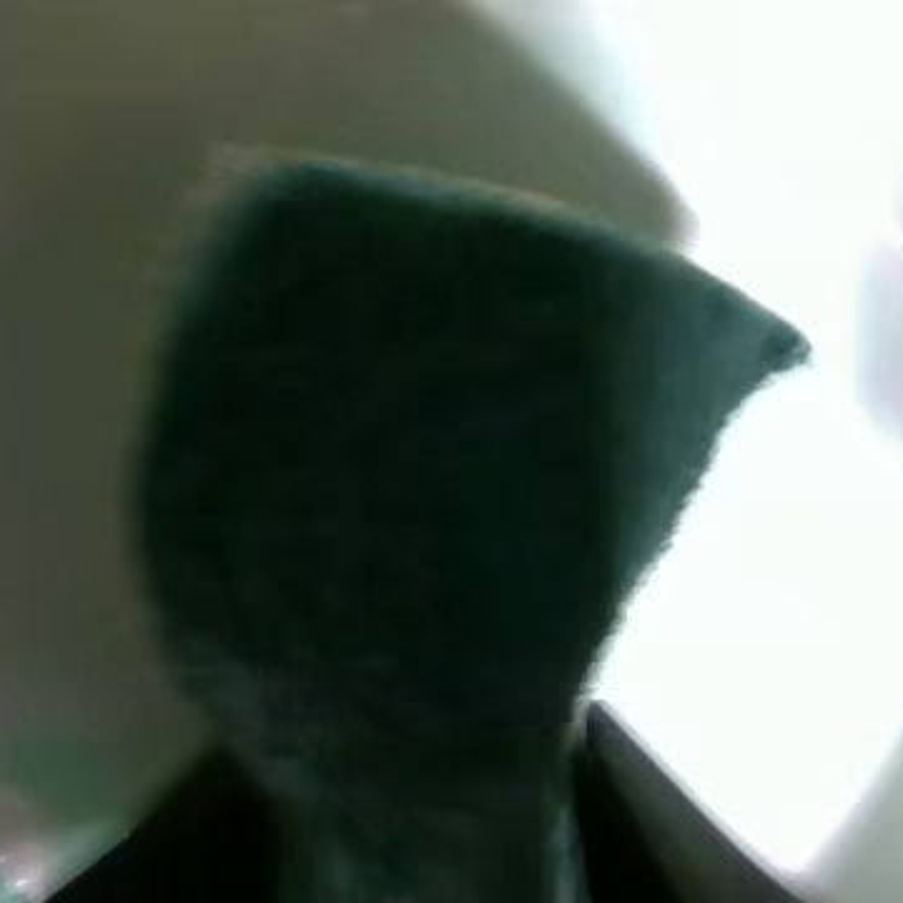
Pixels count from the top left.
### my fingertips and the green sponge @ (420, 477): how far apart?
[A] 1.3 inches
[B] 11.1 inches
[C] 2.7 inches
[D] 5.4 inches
[A] 1.3 inches

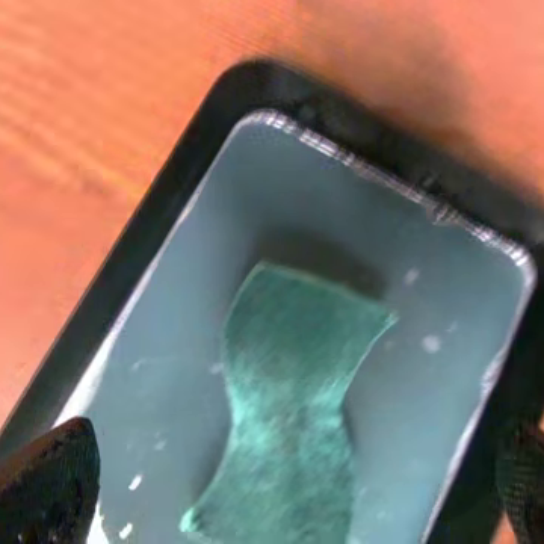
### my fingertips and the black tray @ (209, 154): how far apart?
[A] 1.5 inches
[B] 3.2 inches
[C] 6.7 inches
[C] 6.7 inches

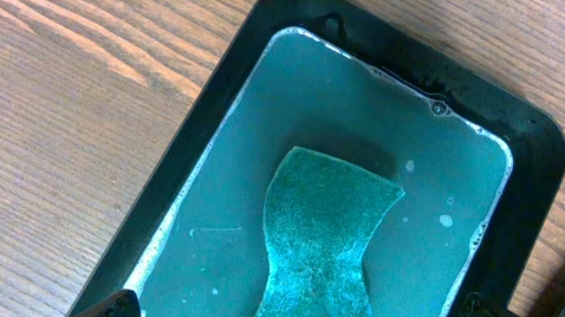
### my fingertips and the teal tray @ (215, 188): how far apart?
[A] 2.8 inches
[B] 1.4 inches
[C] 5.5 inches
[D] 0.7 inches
[C] 5.5 inches

